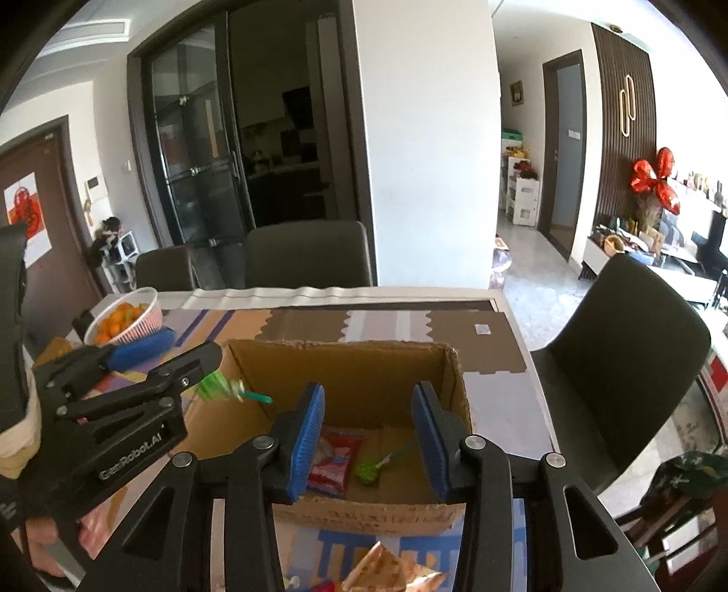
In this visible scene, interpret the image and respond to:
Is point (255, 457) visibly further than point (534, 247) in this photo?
No

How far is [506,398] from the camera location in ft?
1.16

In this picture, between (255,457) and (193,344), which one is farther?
(193,344)

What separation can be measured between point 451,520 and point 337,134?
150.5 cm

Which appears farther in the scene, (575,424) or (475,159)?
(475,159)

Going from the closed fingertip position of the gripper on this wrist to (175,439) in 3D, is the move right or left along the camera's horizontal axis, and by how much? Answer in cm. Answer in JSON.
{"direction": "left", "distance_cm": 8.0}

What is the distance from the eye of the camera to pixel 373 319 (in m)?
0.53

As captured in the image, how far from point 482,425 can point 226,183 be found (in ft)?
5.64

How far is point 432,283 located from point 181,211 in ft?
5.64

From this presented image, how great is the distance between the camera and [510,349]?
430 millimetres

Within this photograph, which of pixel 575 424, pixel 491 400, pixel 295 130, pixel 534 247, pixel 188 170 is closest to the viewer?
pixel 491 400

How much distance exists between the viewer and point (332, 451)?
11.66 inches

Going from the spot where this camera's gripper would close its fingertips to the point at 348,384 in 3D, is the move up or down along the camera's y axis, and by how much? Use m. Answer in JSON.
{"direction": "down", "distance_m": 0.037}

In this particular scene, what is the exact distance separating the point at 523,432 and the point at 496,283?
5.482 ft

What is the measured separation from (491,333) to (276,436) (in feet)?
1.51

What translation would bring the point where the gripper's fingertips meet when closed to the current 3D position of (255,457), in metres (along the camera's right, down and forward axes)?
(-0.034, 0.005, -0.060)

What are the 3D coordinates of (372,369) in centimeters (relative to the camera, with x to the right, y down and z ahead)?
(0.4, 5.3, 26.6)

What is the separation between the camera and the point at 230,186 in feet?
4.57

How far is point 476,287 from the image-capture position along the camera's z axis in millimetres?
1419

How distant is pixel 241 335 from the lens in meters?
0.52

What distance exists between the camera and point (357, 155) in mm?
1102

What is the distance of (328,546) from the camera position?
0.22 m

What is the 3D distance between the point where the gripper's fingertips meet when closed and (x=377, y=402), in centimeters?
18.0

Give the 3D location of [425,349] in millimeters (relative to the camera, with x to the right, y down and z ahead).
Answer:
(51, 32, 247)

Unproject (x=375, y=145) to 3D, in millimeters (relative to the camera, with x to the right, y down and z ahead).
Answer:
(29, -734, 1066)

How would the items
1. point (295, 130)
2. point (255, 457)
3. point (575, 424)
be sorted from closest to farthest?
point (255, 457)
point (575, 424)
point (295, 130)

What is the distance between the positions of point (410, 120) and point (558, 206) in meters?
2.65
